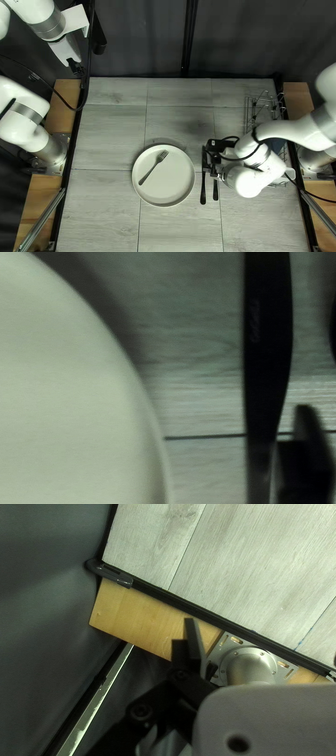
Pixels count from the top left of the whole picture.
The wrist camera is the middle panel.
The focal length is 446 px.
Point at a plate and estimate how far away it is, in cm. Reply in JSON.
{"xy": [6, 459], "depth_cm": 21.5}
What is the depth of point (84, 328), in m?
0.20
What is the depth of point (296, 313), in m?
0.19
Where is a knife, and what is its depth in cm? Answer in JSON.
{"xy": [267, 318], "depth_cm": 19.3}
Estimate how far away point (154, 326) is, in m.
0.20
